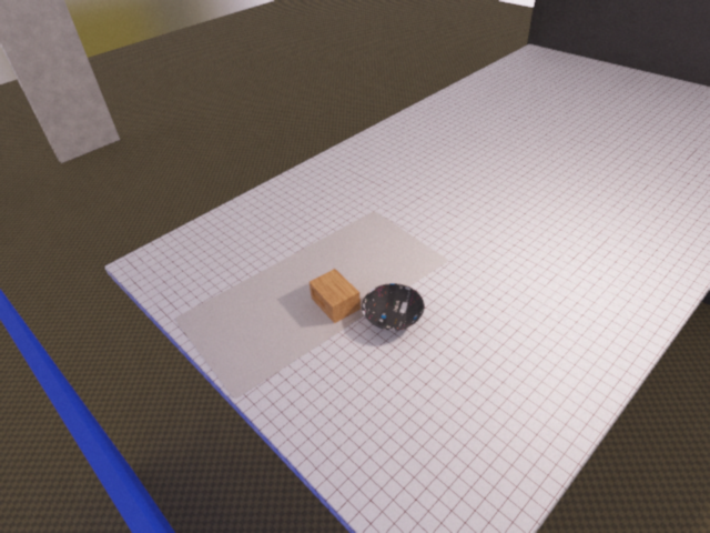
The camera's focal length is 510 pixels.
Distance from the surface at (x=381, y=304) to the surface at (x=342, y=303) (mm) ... 93 mm
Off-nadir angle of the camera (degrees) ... 48°
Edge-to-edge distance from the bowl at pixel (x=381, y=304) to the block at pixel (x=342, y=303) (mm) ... 8 mm
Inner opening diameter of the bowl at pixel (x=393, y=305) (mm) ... 123 mm
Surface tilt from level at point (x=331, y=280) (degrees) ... 0°
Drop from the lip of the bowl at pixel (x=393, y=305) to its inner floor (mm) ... 34 mm
